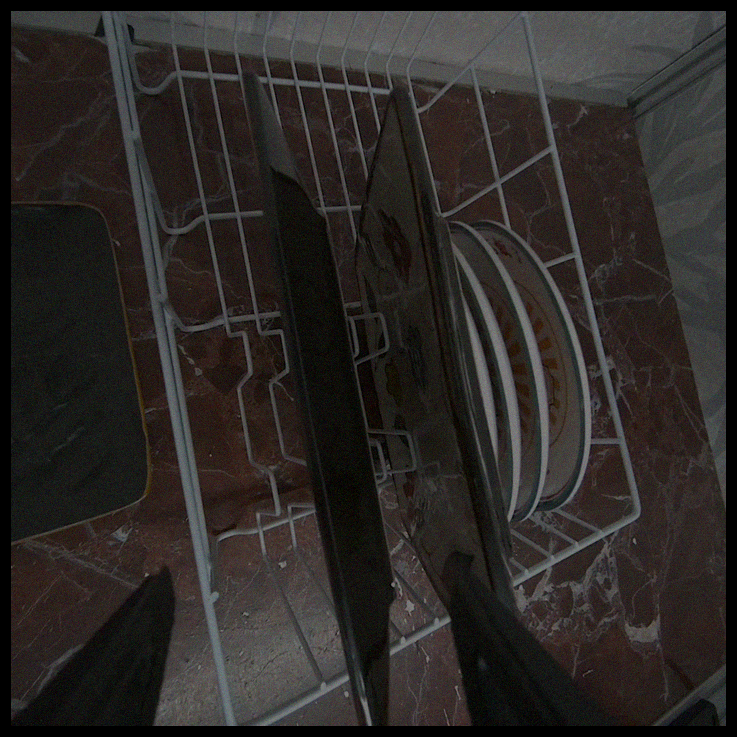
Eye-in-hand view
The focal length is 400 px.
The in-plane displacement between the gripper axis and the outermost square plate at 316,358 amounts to 0.003 m to the right and 0.033 m up.
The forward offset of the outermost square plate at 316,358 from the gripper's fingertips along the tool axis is 0.053 m.
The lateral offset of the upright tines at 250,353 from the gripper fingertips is 0.046 m to the left.
